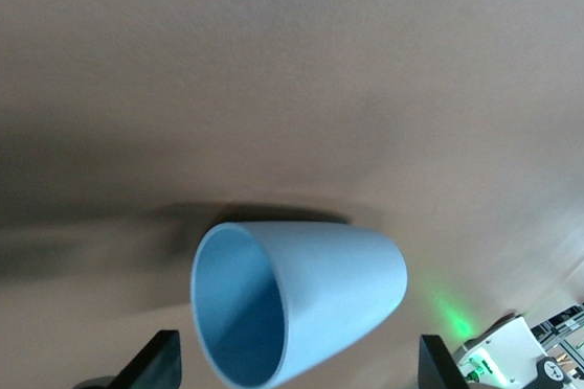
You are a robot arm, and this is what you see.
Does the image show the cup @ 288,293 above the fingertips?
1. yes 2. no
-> 1
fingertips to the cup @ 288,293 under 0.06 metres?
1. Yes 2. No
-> 1
